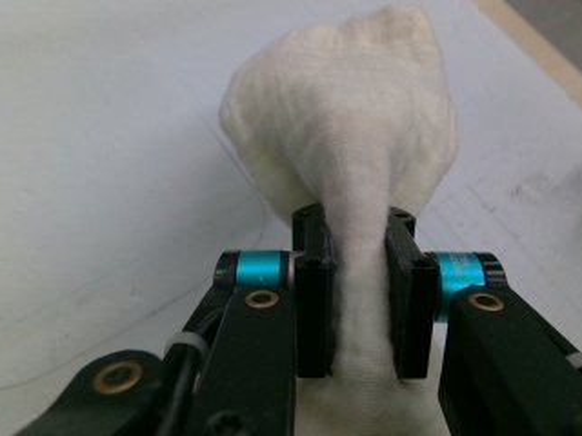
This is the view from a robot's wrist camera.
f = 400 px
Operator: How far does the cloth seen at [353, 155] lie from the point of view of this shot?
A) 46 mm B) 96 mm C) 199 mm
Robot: B
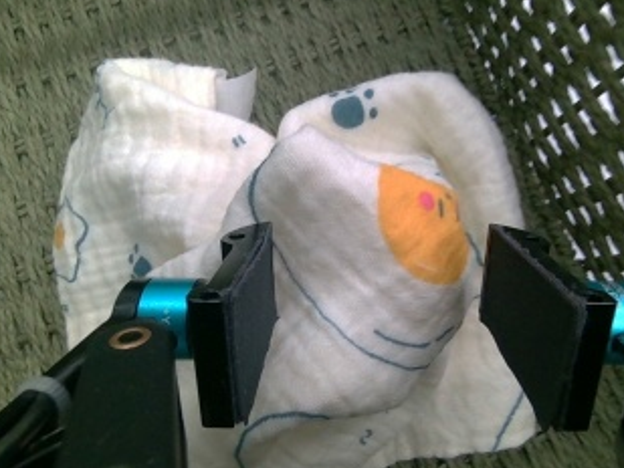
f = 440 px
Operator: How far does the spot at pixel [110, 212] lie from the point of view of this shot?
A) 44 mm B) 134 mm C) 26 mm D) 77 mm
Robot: B
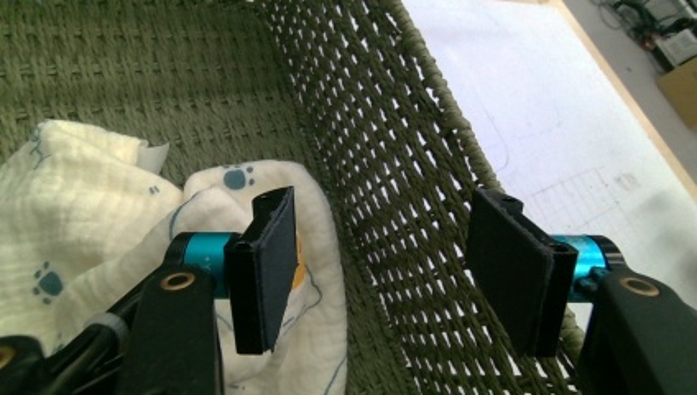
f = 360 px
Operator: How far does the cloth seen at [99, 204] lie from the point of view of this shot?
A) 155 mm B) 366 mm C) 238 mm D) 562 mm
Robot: A
